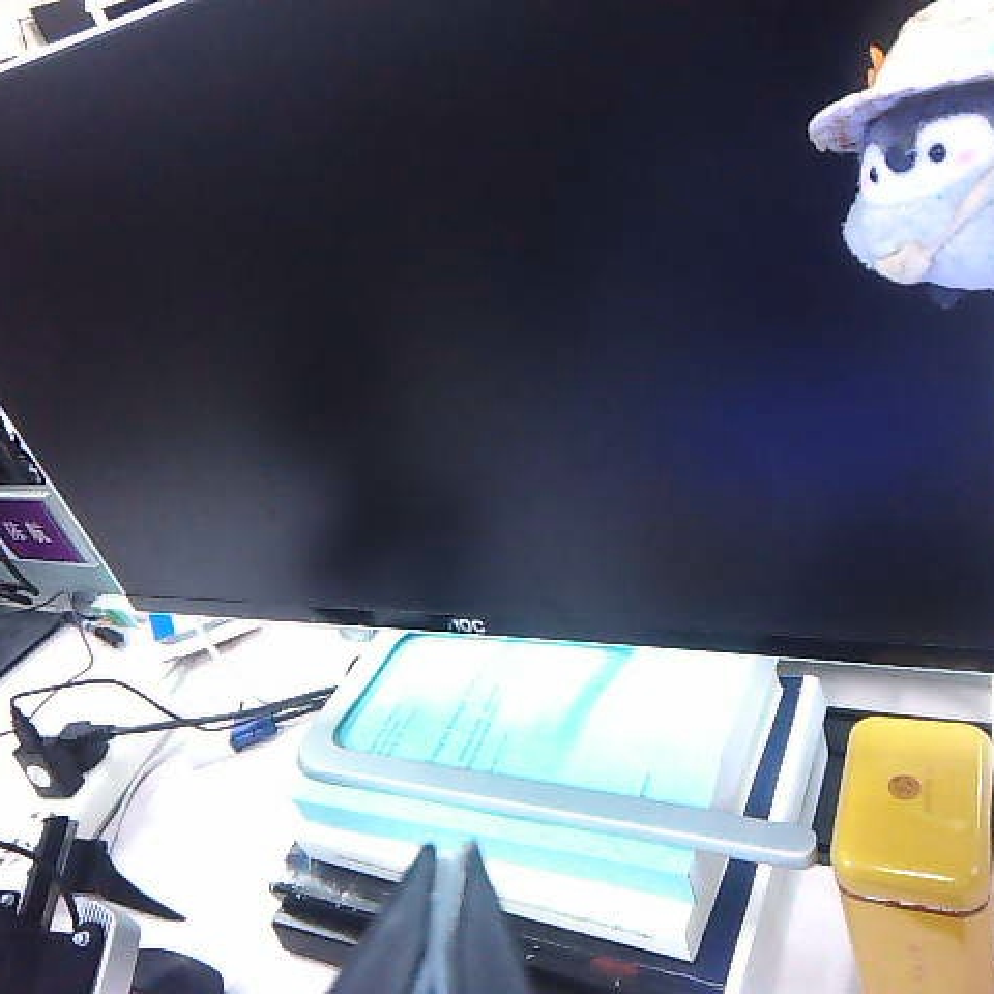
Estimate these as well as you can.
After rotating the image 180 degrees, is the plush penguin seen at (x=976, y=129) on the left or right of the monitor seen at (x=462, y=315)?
left
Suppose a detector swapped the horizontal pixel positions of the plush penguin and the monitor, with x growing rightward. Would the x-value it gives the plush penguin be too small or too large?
too small
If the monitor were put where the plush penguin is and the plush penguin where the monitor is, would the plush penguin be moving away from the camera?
yes
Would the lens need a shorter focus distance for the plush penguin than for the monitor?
yes
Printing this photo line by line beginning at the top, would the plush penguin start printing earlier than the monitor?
yes
